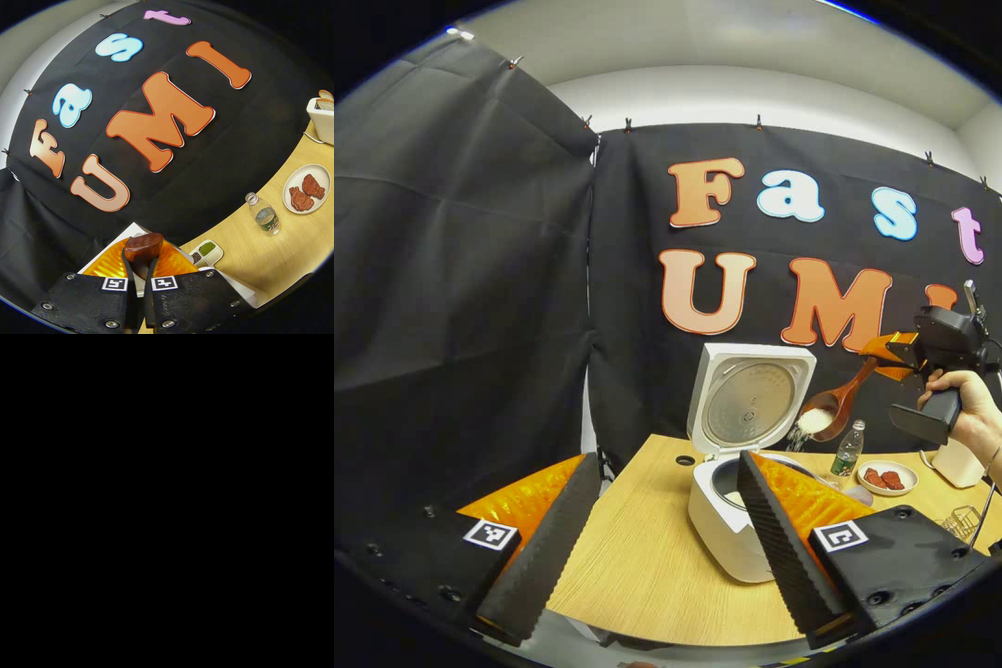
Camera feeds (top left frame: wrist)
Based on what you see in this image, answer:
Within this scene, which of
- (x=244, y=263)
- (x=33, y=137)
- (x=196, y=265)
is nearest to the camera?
(x=244, y=263)

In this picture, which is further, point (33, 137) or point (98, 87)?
point (33, 137)

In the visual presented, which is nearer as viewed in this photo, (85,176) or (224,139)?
(224,139)

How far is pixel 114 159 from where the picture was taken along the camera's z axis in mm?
597

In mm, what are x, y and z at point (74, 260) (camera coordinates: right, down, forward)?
(-472, 596, 546)

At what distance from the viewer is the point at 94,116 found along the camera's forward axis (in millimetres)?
542

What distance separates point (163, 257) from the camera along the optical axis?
89mm

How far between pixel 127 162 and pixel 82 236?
637 mm

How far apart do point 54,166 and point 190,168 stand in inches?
26.81

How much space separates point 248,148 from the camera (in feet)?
1.84

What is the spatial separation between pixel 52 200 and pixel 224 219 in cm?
99.0

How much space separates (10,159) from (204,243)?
1.37 m

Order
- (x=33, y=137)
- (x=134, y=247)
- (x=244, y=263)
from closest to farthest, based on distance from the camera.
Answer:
(x=134, y=247) → (x=244, y=263) → (x=33, y=137)

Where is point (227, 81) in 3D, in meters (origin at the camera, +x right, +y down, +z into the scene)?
(0.268, -0.388, 0.479)

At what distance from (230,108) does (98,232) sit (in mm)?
997

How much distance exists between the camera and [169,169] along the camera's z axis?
605mm

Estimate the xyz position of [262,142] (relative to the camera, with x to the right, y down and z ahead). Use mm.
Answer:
(427, -121, 548)

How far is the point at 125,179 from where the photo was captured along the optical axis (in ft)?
2.05

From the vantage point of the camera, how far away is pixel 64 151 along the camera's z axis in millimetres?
599

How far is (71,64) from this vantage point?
456 mm

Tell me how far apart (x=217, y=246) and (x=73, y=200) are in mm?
780

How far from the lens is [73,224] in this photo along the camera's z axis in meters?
0.73

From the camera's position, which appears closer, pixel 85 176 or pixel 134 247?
pixel 134 247
